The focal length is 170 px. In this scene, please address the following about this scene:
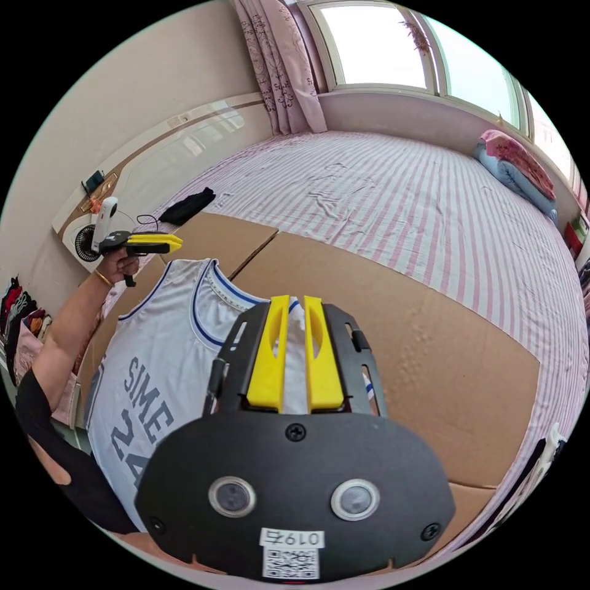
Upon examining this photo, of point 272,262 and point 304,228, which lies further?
point 304,228

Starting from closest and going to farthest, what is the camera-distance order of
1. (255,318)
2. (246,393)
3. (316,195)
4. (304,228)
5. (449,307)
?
1. (246,393)
2. (255,318)
3. (449,307)
4. (304,228)
5. (316,195)

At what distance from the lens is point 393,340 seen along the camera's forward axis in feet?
0.744

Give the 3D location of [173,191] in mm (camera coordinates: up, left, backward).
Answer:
(800, 911, -946)

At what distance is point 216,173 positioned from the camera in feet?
3.220

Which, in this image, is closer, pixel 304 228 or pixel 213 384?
pixel 213 384

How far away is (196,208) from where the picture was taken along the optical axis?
680 mm

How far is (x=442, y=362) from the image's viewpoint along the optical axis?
19.1cm

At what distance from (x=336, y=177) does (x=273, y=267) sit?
51.4 centimetres

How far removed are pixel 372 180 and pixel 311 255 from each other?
0.468 meters

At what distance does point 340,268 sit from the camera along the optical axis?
1.025 ft

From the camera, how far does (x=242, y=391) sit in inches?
2.40

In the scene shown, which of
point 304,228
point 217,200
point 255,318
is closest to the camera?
point 255,318

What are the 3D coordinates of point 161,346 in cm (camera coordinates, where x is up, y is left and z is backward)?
(-10.2, 29.5, -30.6)

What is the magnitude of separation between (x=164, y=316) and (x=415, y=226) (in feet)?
2.193

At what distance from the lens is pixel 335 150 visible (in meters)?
0.774

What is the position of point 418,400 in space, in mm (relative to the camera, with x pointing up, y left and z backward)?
(-136, -166, -176)

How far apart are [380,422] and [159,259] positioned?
0.763 metres

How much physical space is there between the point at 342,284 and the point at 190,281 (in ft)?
1.165

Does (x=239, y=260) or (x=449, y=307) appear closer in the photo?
(x=449, y=307)

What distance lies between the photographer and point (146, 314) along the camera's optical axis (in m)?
0.369

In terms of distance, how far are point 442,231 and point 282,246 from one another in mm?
417

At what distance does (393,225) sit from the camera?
1.252 feet
